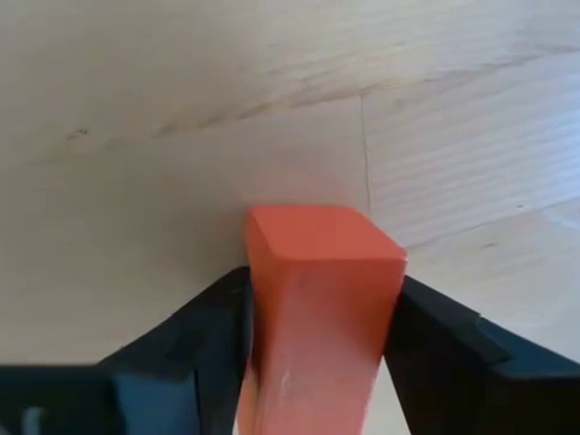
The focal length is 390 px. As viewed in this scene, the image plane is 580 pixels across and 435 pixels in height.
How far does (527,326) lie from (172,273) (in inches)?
5.02

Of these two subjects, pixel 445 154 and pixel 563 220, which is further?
pixel 563 220

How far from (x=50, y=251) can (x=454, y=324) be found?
86 millimetres

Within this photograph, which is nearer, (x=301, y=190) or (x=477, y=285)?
(x=301, y=190)

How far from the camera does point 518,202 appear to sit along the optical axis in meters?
0.120

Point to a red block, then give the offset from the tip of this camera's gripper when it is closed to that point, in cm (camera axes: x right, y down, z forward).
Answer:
(317, 303), offset (-0.1, 0.0, -2.8)

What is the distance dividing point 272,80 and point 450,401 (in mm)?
72

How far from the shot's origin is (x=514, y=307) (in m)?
0.138

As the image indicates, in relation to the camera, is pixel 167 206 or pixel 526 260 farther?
pixel 526 260

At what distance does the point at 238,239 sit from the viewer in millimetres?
99

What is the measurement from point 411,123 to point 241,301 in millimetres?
61

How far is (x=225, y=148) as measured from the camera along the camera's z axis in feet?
0.291

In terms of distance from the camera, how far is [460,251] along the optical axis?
0.121 meters

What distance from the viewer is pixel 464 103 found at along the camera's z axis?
0.102 metres

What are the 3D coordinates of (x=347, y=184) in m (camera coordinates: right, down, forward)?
(0.015, -0.009, 0.101)

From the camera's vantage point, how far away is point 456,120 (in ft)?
0.338

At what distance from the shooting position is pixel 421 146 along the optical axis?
10.3 centimetres

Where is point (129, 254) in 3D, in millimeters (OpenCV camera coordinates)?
(-38, 9, 92)
